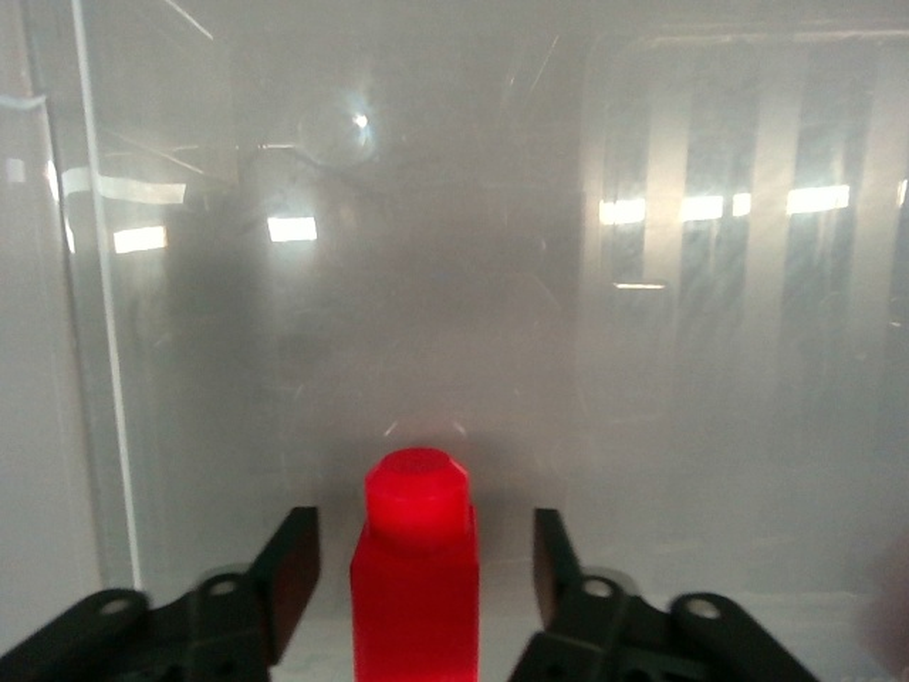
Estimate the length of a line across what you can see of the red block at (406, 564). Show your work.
Actual span ~ 3.0 cm
Edges: (351, 564), (477, 564)
Span in pixels = 477 - 351 = 126 px
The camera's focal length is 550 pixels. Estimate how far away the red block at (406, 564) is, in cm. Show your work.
Depth = focal length * actual span / span in pixels = 550 * 3.0 / 126 = 13.1 cm
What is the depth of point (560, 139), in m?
0.144
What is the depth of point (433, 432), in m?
0.159
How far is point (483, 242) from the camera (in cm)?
14.9
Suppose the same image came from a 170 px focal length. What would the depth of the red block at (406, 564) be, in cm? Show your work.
Depth = focal length * actual span / span in pixels = 170 * 3.0 / 126 = 4.0 cm
